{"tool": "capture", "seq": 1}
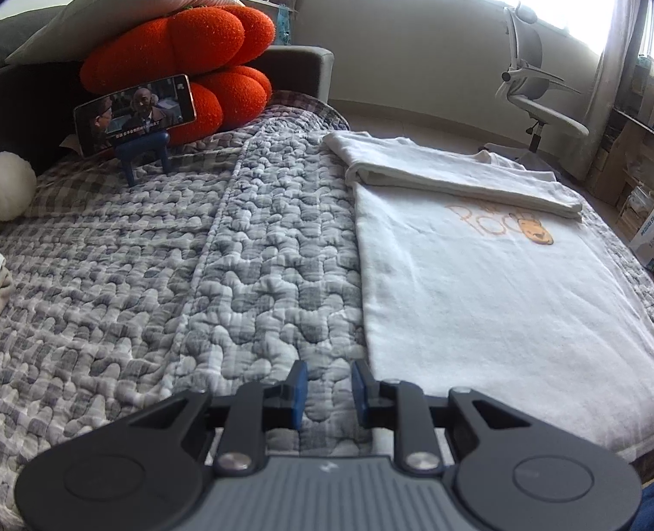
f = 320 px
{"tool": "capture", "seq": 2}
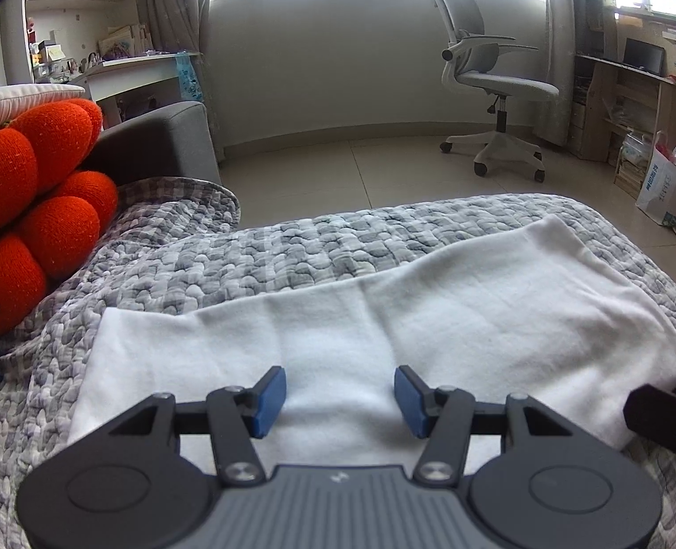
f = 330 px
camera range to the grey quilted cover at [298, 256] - 27.8cm
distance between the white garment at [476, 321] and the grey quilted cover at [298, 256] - 15.6cm
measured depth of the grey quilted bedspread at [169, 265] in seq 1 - 25.7cm
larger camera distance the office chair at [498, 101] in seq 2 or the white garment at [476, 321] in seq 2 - The office chair
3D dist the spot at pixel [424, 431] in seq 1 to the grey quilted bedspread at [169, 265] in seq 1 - 25.1cm
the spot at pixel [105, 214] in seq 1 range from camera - 31.6cm
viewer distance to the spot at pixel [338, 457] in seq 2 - 12.6cm
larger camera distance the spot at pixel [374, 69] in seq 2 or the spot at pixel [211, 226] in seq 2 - The spot at pixel [374, 69] in seq 2
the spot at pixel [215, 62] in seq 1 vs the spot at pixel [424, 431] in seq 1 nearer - The spot at pixel [424, 431] in seq 1
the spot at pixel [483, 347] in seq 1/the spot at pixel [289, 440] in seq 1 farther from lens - The spot at pixel [483, 347] in seq 1
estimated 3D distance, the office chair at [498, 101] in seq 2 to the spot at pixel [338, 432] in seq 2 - 170.7cm
